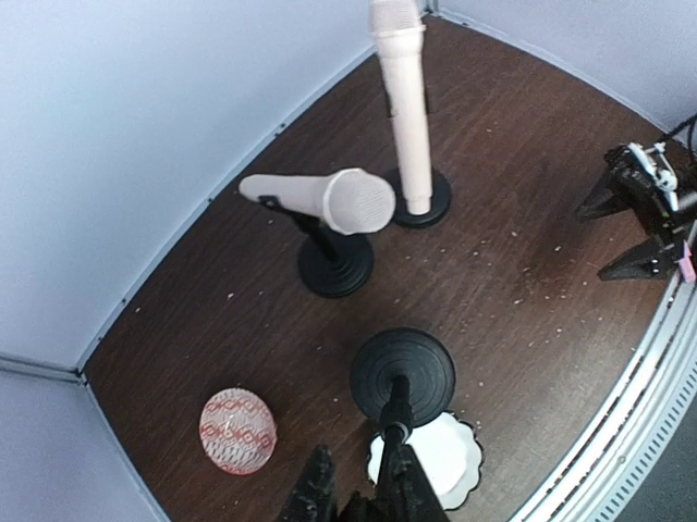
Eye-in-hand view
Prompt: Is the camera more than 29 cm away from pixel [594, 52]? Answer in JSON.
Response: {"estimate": true}

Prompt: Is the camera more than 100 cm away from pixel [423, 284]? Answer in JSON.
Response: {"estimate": false}

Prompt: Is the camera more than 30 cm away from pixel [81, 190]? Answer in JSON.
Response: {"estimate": true}

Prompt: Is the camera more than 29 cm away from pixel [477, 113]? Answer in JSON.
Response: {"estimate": true}

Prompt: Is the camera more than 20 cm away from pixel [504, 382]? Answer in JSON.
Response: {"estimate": true}

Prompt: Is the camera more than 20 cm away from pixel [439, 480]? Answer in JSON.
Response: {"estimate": true}

